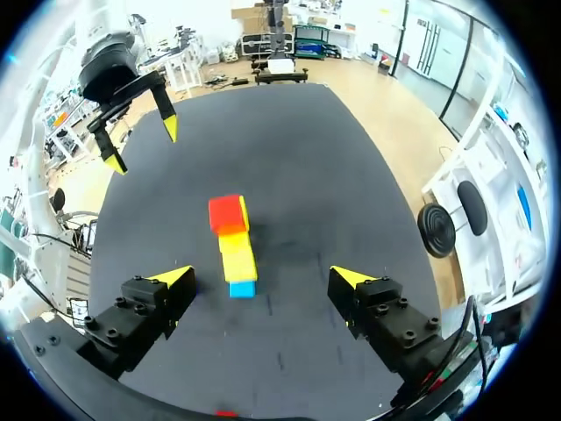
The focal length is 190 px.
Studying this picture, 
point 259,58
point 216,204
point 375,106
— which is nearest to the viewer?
point 216,204

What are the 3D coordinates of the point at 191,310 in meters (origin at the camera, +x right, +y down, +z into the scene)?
(-0.113, 0.156, 0.222)

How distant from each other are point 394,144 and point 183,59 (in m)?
2.84

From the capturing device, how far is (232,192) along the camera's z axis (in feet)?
1.05

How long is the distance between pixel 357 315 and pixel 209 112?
1.773 ft

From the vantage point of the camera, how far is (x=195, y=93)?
2.09 meters

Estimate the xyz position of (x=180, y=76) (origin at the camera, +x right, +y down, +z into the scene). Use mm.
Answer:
(-1426, -2057, 2205)

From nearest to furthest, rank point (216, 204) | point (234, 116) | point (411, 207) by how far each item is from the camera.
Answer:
point (216, 204)
point (234, 116)
point (411, 207)

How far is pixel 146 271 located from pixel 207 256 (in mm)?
119

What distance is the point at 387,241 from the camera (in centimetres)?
26.2

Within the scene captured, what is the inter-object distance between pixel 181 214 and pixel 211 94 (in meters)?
0.44

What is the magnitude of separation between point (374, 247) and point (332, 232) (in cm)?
7.7

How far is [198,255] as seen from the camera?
266 millimetres

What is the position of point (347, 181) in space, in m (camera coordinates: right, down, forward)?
(0.148, -0.044, 0.325)

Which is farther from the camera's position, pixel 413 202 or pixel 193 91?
pixel 193 91

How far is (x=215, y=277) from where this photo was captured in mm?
249

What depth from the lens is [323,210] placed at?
11.68 inches

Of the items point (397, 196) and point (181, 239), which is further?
point (397, 196)

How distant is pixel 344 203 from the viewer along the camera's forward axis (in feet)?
0.99

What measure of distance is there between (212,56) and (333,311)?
4040mm

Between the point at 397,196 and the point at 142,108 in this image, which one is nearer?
the point at 397,196

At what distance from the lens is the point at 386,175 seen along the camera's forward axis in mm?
329

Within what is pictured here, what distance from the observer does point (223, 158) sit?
1.191 ft
